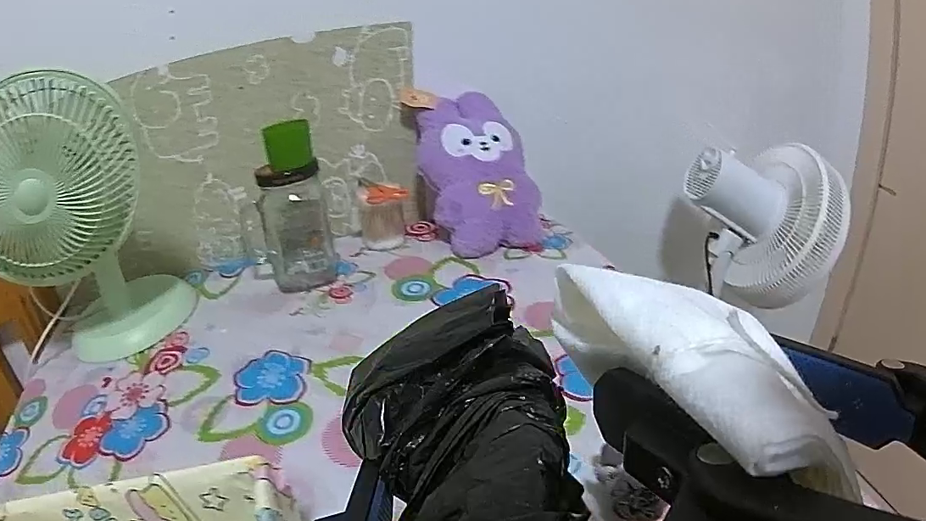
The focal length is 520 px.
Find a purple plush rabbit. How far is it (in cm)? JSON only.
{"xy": [471, 159], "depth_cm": 59.9}
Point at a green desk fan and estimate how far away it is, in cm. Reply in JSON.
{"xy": [42, 162], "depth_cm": 33.1}
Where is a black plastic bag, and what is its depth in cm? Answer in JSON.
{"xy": [456, 407], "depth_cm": 10.0}
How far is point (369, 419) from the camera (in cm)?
11.4
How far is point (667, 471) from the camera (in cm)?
8.6
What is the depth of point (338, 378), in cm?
44.4
